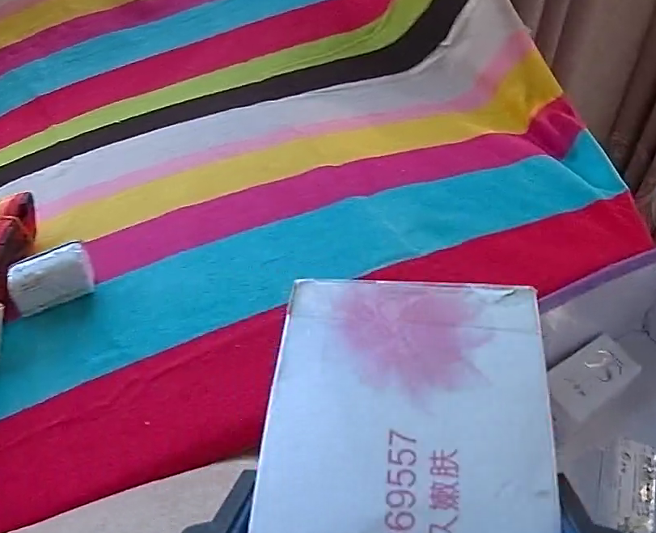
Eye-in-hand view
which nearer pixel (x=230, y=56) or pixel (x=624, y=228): Pixel (x=624, y=228).
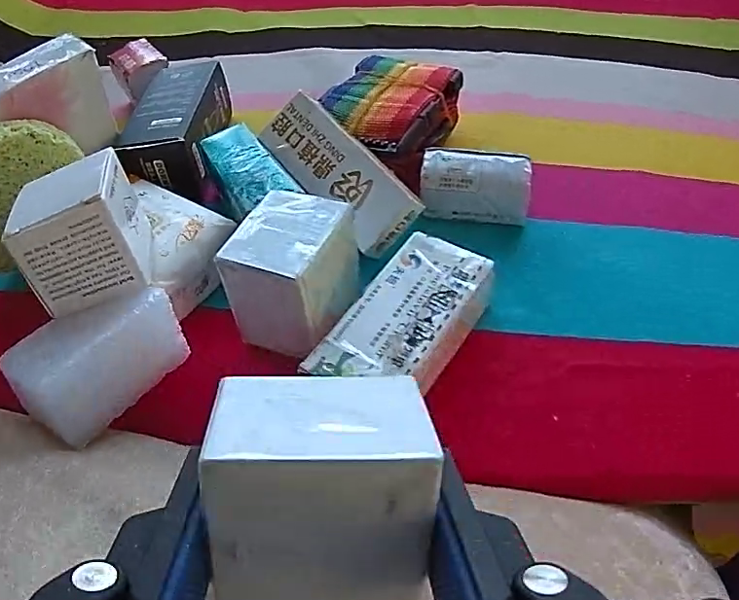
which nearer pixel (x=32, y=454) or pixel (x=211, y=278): Pixel (x=32, y=454).
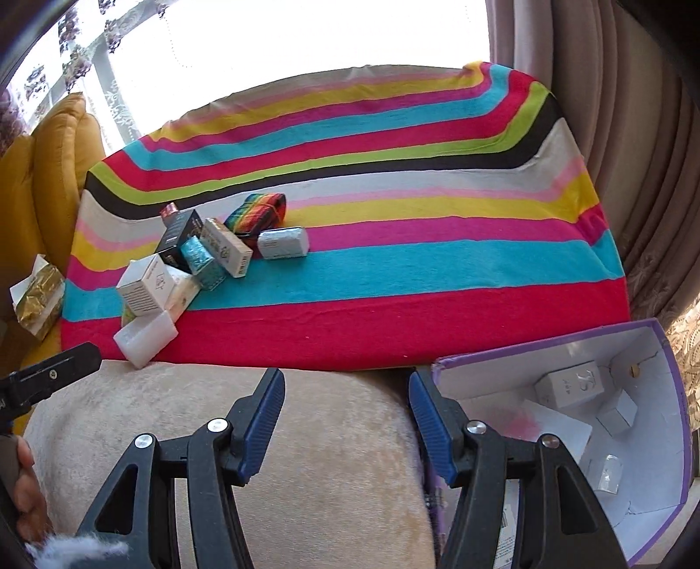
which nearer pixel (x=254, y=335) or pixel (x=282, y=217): Pixel (x=254, y=335).
